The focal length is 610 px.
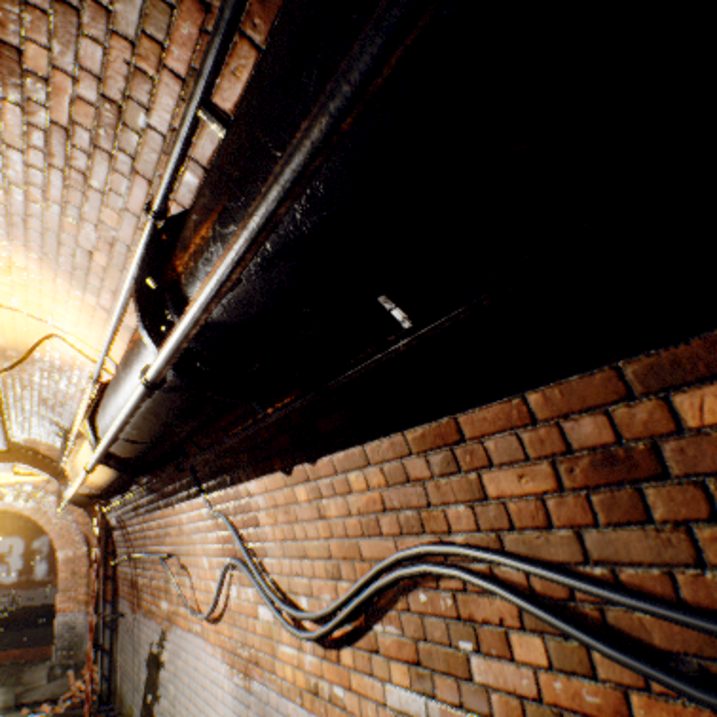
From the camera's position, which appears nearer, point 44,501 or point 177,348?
point 177,348

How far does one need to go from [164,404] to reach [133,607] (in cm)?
767

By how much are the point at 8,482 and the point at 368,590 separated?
1461cm

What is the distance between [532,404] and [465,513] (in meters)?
0.53

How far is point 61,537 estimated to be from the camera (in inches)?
606

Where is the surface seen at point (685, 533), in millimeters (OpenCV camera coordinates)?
(703, 374, 1412)

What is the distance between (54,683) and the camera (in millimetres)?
14248

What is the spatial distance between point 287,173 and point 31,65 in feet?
6.18

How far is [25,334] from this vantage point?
4.68 meters

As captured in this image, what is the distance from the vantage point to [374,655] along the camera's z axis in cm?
267

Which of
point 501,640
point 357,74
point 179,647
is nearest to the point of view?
point 357,74

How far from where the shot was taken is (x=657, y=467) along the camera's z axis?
144 cm

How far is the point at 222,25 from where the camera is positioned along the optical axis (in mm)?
1064

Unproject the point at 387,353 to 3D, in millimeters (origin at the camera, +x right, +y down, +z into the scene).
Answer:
(64, -17, 1470)

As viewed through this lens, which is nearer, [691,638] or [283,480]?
[691,638]

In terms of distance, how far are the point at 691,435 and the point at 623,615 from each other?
514mm

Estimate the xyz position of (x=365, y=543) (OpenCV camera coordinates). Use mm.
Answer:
(15, 778, 2672)

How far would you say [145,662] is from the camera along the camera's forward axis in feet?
24.8

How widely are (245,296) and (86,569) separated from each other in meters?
16.6

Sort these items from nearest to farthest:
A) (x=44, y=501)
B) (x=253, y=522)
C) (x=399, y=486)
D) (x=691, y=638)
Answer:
(x=691, y=638), (x=399, y=486), (x=253, y=522), (x=44, y=501)

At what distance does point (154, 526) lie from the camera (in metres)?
6.86

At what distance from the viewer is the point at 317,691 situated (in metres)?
3.18

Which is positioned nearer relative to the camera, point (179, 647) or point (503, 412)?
point (503, 412)
